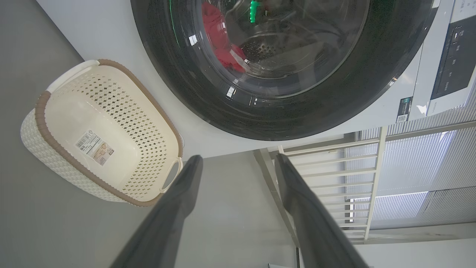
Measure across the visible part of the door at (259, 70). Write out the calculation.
Actual size: about 46.3 cm
Edges: (156, 70), (404, 70)
Size in pixels = 404 - 156 = 248 px
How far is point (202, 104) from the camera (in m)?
0.41
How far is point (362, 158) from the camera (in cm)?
159.4
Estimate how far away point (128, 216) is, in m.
0.49
